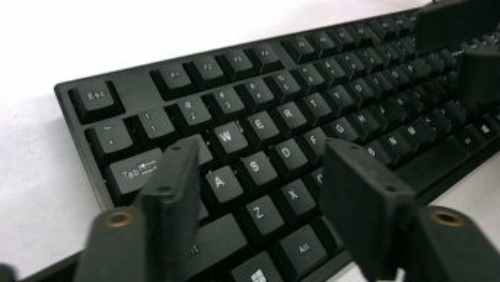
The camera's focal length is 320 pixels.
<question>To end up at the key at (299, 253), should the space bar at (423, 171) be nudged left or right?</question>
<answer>Left</answer>
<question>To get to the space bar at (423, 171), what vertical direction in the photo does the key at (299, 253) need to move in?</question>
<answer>Up</answer>
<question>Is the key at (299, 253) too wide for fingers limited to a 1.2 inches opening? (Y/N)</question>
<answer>N</answer>
